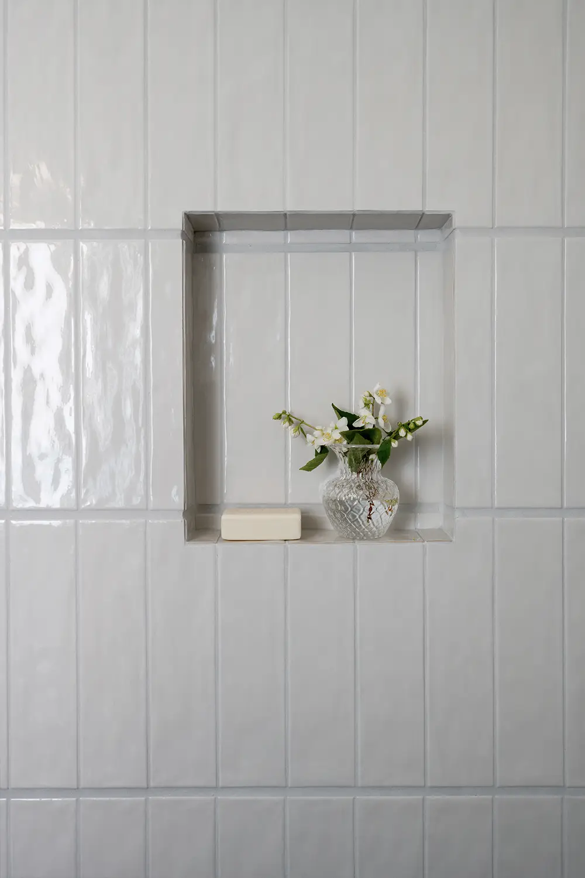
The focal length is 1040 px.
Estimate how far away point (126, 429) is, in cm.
110.5
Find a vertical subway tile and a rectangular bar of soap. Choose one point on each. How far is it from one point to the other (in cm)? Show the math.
Vertical subway tile: pixel (474, 371), depth ≈ 110.1 cm
Rectangular bar of soap: pixel (261, 524), depth ≈ 111.0 cm
Offset across the image ≈ 27.7 cm
Depth offset = 111.0 - 110.1 = 0.9 cm
Distance = √(offset across the image² + depth offset²) = √(27.7² + 0.9²) = 27.7 cm
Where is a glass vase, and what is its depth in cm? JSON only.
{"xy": [360, 494], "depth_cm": 111.0}
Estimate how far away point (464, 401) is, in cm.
110.3
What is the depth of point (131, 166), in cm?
109.3
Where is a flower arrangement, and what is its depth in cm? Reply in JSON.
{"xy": [353, 431], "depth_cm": 112.0}
